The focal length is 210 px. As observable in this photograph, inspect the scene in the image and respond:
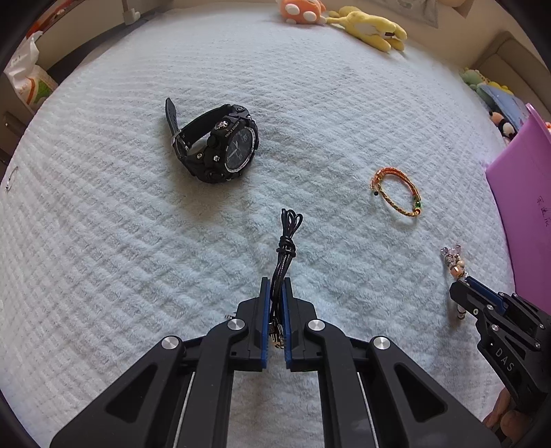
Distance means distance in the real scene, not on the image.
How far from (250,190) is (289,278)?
7.8 cm

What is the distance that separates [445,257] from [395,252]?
7.0 cm

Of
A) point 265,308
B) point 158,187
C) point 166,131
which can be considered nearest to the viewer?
point 265,308

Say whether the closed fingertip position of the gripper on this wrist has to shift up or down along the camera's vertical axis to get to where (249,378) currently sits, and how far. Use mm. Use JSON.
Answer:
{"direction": "down", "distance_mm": 63}

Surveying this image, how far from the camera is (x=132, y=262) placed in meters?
0.132

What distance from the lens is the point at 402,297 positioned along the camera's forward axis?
142 mm

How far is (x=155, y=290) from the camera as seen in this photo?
0.127 meters

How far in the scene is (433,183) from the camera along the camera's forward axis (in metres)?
0.191

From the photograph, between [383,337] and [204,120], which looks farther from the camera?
[204,120]

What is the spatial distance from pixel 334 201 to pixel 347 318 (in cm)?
9.1

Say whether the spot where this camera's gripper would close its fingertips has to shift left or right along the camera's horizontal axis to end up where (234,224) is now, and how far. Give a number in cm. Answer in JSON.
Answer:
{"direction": "left", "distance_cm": 3.0}

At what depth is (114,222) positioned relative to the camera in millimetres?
140

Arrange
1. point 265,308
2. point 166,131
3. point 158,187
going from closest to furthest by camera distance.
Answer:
point 265,308 → point 158,187 → point 166,131

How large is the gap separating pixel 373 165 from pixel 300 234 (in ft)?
0.348

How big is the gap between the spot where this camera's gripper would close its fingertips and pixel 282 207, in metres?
0.059

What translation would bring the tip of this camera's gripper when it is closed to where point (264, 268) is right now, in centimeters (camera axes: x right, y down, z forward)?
(-0.7, -0.9, 1.1)

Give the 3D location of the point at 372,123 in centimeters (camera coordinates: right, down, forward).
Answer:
(11.5, -12.7, 21.0)

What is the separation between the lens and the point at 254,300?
99 millimetres

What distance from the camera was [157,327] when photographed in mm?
119

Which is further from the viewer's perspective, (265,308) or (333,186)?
(333,186)

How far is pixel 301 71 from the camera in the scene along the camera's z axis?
235mm

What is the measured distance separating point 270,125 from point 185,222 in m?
0.121

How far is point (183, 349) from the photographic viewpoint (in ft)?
0.211

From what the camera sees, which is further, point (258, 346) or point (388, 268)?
point (388, 268)

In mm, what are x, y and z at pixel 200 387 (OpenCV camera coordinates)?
(-22, 46, 46)

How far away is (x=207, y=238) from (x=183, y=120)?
5.32 inches

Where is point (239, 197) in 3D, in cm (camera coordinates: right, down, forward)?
(-2.8, -2.5, 15.9)
